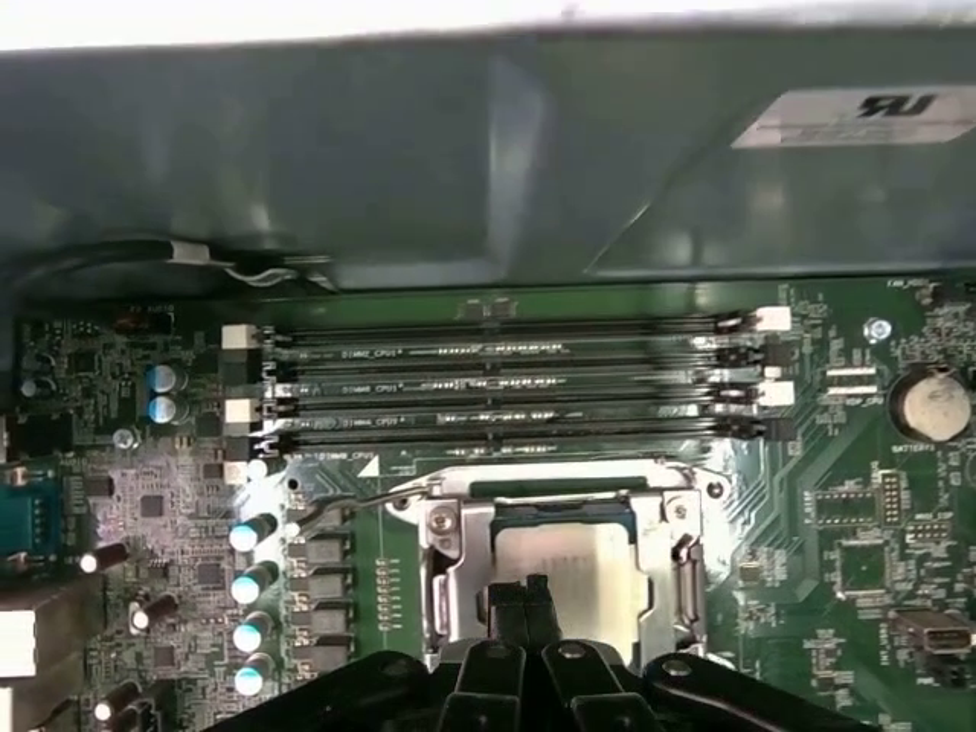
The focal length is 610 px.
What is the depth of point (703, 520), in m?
0.181
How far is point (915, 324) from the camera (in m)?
0.184
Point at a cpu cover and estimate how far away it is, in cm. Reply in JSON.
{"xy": [668, 558], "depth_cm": 17.5}
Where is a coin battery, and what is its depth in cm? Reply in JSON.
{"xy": [931, 406], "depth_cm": 17.7}
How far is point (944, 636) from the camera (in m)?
0.171
